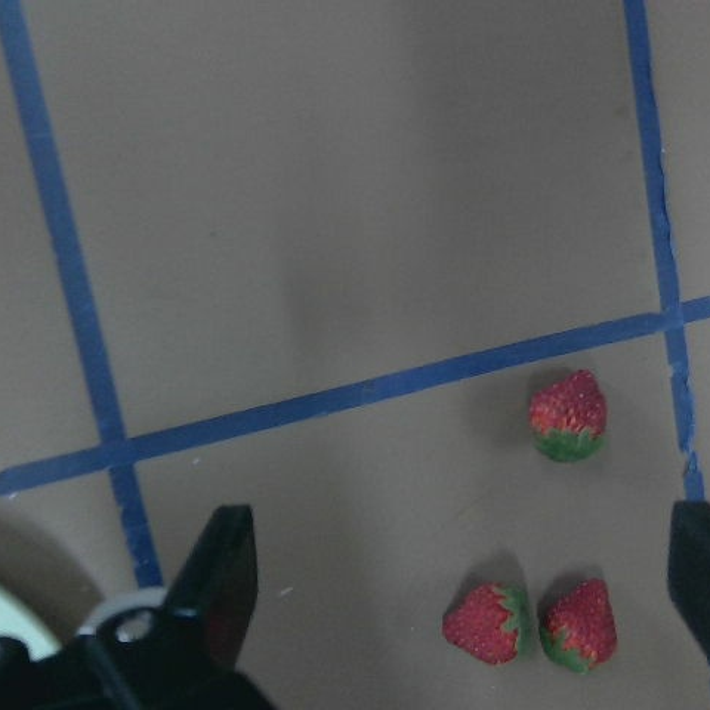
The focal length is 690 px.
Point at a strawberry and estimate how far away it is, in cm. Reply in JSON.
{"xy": [490, 627], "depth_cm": 27.7}
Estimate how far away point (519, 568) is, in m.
0.31
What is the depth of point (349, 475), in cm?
28.5
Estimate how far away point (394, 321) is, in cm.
28.1
